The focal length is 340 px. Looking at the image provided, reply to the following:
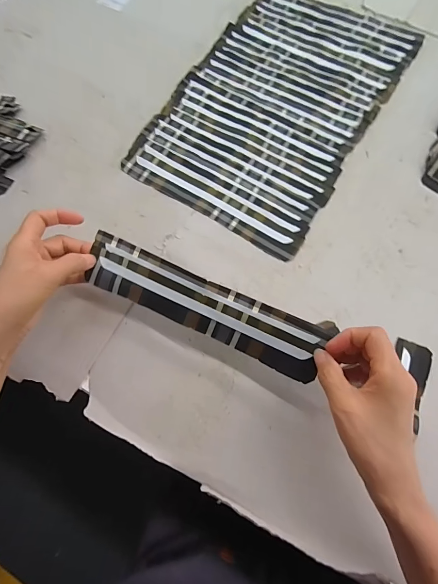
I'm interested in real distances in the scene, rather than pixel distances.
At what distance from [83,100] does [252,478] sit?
549mm

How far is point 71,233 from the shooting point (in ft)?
1.44

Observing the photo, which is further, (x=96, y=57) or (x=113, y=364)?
(x=96, y=57)

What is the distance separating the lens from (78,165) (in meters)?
0.46

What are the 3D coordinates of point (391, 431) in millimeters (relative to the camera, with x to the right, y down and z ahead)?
(125, 103, 241)

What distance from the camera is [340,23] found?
56.3 centimetres

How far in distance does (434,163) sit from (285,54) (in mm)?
279

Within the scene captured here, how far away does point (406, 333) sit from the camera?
1.262 feet

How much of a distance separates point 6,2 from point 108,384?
67.0 cm

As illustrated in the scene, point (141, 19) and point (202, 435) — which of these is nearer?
point (202, 435)

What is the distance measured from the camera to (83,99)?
1.657ft

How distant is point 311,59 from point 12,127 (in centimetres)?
44.8

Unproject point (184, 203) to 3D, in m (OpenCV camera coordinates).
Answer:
(-0.045, -0.111, 0.439)

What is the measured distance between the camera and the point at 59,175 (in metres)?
0.45

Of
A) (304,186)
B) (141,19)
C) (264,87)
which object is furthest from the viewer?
(141,19)

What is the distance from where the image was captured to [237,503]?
316mm

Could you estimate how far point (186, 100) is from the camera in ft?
1.66

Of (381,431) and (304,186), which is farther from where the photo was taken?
(304,186)

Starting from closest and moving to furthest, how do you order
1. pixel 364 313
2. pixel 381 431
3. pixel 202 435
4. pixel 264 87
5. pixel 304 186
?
pixel 381 431 → pixel 202 435 → pixel 364 313 → pixel 304 186 → pixel 264 87

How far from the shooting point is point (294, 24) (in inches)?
22.20

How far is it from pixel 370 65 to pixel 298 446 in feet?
1.81

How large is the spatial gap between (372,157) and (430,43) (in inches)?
9.44

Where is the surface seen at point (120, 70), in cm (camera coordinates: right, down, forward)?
(-15.3, -33.8, 53.6)
